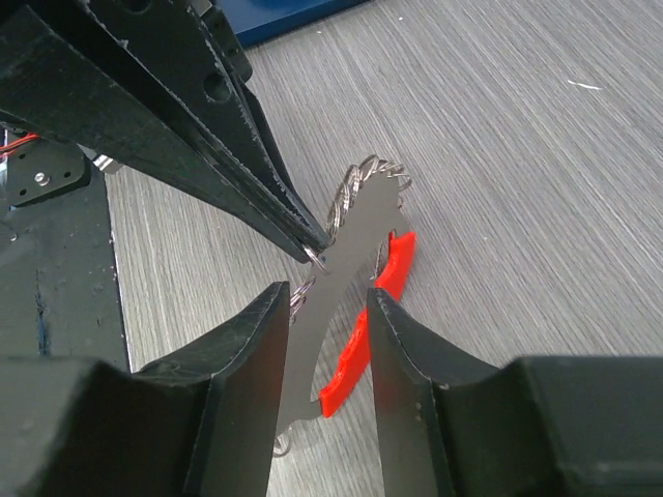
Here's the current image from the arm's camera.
Of the spot at 240,298 and the spot at 364,330, nearest the camera position is the spot at 364,330.
The spot at 311,251 is at a depth of seventeen centimetres.
Looking through the camera, the spot at 461,40 is about thirty-three centimetres away.
The camera is separated from the spot at 418,139 by thirty centimetres.
The scene depth at the spot at 630,112 is twenty-eight centimetres.
The spot at 365,242 sits twenty centimetres from the camera.
